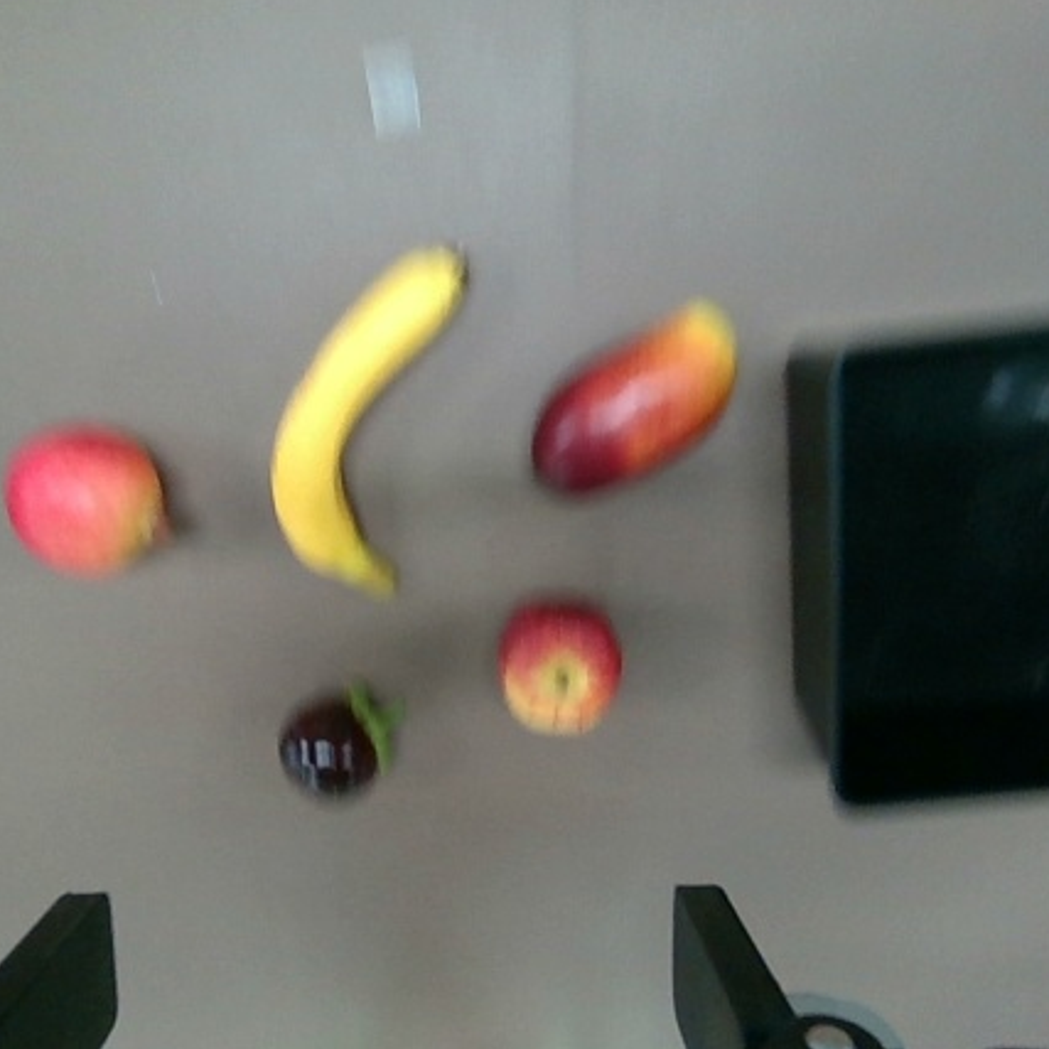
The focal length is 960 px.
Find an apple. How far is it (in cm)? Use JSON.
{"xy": [558, 657], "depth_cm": 51.2}
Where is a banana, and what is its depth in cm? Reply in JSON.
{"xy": [406, 308], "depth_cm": 48.2}
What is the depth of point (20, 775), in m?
0.604
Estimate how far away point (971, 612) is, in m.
0.557
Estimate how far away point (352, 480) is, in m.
0.543
